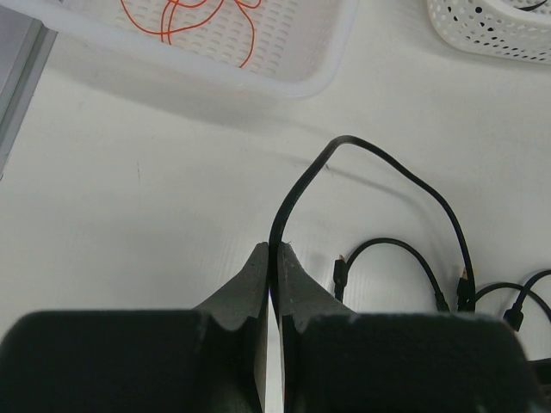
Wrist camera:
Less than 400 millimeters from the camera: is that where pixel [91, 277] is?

yes

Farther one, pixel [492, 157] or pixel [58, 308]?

pixel [492, 157]

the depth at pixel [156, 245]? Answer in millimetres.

312 millimeters

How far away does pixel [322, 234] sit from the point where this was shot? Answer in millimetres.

332 millimeters

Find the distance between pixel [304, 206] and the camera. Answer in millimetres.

335 millimeters

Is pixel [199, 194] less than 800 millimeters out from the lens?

yes

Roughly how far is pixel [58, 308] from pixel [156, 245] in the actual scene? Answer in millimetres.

98 millimeters

